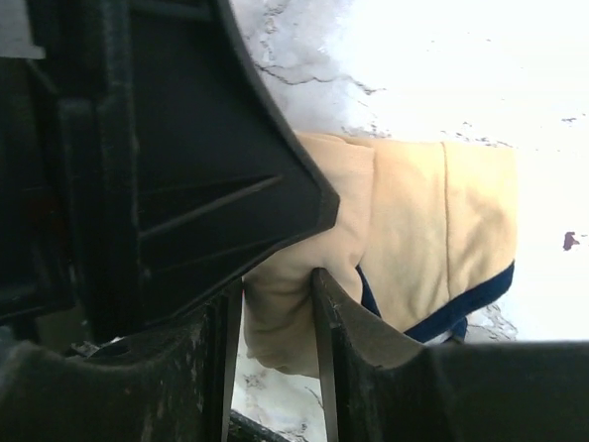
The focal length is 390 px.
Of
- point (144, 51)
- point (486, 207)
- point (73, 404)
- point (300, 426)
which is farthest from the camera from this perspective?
point (300, 426)

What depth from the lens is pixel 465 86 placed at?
146 millimetres

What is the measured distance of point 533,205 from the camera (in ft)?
0.488

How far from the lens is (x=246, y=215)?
100 millimetres

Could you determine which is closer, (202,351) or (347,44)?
(202,351)

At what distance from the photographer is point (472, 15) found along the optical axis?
142 mm

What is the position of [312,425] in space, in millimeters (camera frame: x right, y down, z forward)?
(9, 96, 179)

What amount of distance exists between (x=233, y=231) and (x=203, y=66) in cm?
4.1

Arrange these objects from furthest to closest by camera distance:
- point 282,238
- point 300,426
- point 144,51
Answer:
point 300,426 > point 282,238 > point 144,51

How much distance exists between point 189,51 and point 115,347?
5.8cm

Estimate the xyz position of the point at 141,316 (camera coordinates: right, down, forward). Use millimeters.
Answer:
(-31, 19, 78)

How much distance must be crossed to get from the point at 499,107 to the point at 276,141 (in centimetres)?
9.7

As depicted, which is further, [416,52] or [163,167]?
[416,52]

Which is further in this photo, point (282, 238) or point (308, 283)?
point (308, 283)

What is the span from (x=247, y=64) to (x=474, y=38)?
10.8 cm

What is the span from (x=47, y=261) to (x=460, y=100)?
14.3 centimetres

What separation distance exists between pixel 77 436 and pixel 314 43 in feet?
0.486

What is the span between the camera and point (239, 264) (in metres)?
0.105

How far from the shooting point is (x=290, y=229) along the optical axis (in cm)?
11.7

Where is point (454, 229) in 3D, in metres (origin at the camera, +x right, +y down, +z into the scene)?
(0.059, 0.003, 0.143)

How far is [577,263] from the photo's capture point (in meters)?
0.149

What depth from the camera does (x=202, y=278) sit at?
96mm

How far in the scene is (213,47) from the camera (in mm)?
73
